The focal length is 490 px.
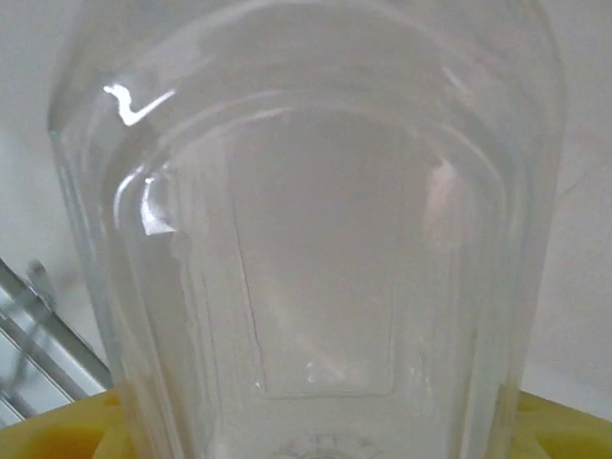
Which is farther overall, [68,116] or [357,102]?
[68,116]

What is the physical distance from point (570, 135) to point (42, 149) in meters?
0.229

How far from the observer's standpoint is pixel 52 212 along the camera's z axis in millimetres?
230

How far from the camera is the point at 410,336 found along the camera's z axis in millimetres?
190

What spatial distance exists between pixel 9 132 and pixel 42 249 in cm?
5.7

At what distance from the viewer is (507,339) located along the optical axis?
188mm

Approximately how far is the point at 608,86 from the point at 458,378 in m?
0.127

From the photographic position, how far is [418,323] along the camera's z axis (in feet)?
0.619

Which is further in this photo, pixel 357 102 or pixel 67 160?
pixel 67 160

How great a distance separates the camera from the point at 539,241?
0.188 m

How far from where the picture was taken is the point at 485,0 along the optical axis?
0.554 feet

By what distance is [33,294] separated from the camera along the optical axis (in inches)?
9.34

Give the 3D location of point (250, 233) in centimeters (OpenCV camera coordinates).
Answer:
(-2.1, 0.1, 18.8)

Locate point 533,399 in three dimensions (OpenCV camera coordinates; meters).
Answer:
(0.038, 0.029, 0.080)

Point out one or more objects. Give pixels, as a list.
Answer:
- clear bottle (322, 241)

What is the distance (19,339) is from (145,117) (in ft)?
0.448

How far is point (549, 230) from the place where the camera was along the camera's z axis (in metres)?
0.192
